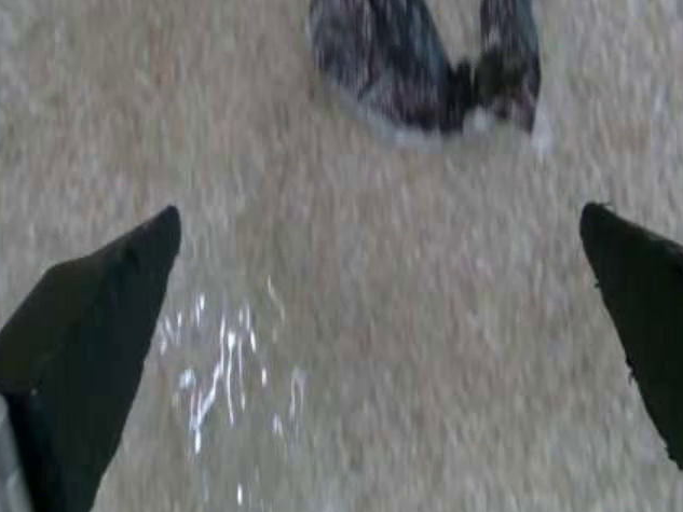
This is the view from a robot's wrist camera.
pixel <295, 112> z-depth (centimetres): 14.0
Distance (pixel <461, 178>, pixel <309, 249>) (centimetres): 4.3
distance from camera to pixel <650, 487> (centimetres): 14.0
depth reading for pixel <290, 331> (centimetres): 14.4
